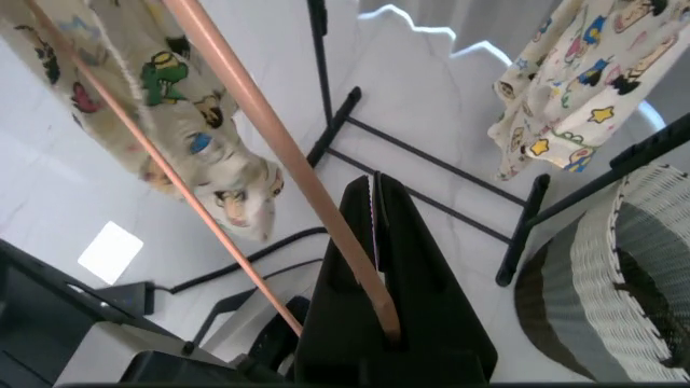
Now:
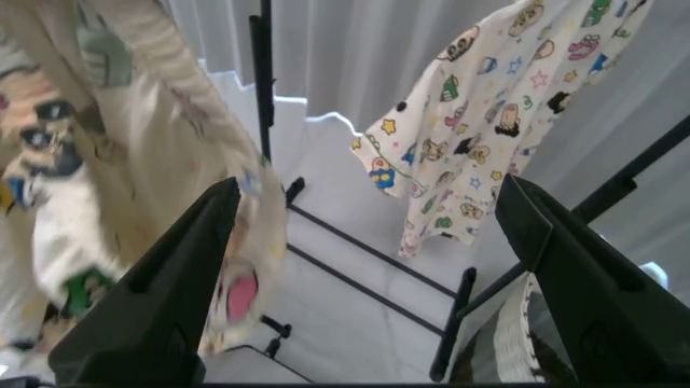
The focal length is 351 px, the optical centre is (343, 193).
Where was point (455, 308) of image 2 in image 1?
[525, 217]
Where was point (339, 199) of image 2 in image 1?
[398, 108]
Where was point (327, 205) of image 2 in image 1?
[386, 115]
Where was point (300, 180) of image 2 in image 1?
[356, 90]
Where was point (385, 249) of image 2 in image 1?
[449, 158]
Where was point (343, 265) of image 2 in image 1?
[406, 177]
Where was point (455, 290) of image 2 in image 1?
[525, 198]
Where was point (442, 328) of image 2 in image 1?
[510, 236]
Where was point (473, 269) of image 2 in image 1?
[547, 176]
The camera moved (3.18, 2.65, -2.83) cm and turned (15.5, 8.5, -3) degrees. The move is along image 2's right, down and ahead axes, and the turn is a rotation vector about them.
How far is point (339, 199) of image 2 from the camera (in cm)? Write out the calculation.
Same point in image 1: (398, 108)
Lens distortion: small
With the camera's turn undone = (398, 108) rotated by (-15.5, -8.5, 3) degrees = (346, 207)
Parallax in y = 207 - 199 = 8 px, too small to triangulate
Depth: about 139.7 cm
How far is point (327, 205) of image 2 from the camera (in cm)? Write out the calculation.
Same point in image 1: (386, 115)
Lens distortion: small
With the camera's turn undone = (386, 115) rotated by (-15.5, -8.5, 3) degrees = (334, 212)
Parallax in x = 334 - 327 = 7 px, too small to triangulate
Depth: about 137.2 cm
